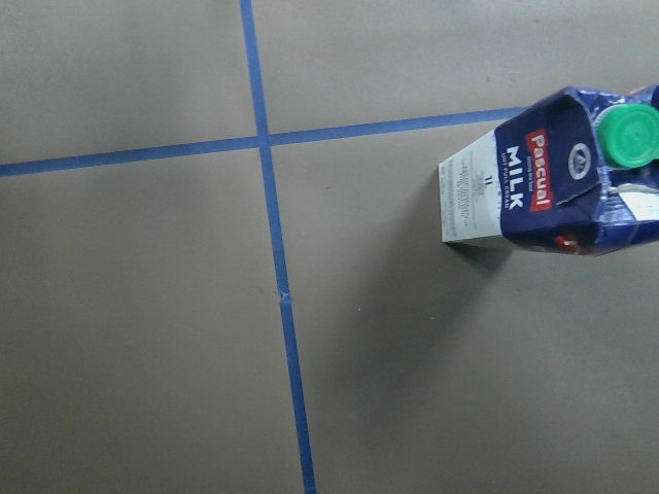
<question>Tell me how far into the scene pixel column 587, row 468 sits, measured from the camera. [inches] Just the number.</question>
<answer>16.9</answer>
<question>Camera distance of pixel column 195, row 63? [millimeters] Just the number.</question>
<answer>402</answer>
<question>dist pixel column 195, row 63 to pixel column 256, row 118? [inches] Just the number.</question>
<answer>2.7</answer>
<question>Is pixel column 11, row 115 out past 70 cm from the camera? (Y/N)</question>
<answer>N</answer>
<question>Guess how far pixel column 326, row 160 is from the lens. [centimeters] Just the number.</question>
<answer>41.2</answer>
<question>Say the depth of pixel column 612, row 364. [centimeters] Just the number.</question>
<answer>43.3</answer>
